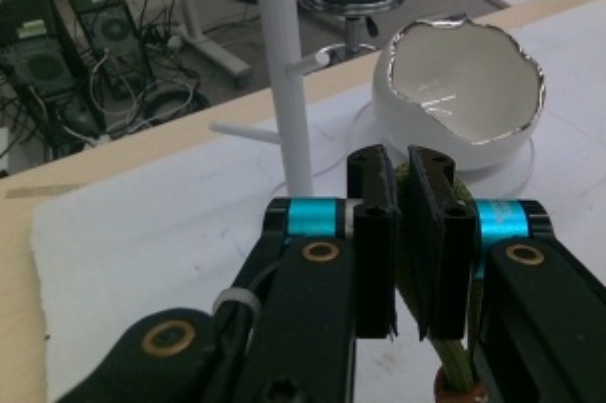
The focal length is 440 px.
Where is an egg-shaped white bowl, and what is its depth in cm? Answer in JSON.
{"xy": [456, 77], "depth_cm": 39.0}
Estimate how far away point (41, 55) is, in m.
1.232
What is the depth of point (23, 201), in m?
0.385
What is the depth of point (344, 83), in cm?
52.1
